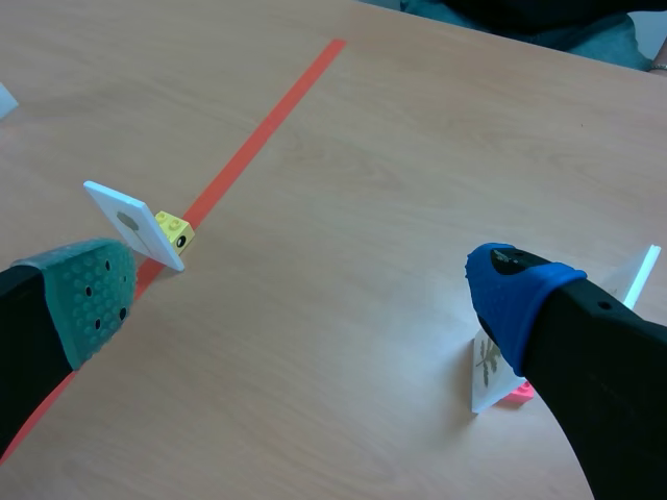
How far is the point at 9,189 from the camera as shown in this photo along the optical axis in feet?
1.330

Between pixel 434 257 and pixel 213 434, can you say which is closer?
pixel 213 434

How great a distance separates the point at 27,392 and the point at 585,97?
562 mm

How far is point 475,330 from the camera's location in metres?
0.326

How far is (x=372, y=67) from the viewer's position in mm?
501

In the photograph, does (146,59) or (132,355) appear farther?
(146,59)

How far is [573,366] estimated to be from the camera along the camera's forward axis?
0.080 m

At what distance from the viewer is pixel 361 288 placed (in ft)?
1.137

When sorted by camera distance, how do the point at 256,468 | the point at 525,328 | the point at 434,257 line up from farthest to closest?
1. the point at 434,257
2. the point at 256,468
3. the point at 525,328

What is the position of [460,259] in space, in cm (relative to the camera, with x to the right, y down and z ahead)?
(10.6, 1.1, 36.0)

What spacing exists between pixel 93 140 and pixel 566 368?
1.635ft

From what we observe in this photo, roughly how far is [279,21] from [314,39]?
0.211 feet

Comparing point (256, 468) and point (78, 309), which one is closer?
point (78, 309)

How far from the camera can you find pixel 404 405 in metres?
0.298

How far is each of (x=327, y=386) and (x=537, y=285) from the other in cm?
24.2

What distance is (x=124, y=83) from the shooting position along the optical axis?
49.0 centimetres

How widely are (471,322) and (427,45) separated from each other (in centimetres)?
37.8

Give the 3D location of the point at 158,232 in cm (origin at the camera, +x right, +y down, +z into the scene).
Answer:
(-13.7, -1.2, 30.8)

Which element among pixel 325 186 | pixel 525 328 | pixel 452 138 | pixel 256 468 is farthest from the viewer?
pixel 452 138

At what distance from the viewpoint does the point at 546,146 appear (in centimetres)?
43.0

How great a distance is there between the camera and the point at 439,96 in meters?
0.472

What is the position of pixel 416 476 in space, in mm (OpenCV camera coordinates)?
(52, 155, 274)

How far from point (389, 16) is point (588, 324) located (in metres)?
0.591
